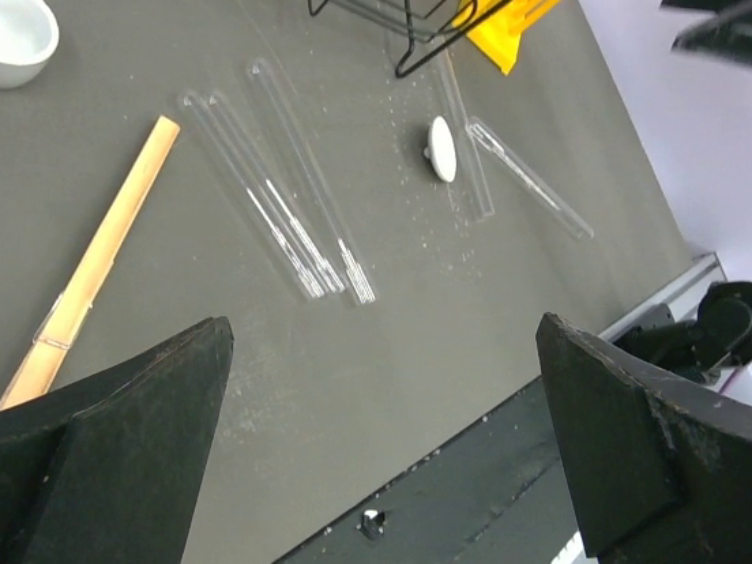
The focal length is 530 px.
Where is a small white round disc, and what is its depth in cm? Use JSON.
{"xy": [440, 153], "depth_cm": 42.8}
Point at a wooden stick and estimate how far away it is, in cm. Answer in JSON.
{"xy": [55, 337], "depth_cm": 23.2}
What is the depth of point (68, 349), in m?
0.248
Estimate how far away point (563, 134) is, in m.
0.589
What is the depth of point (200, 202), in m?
0.310
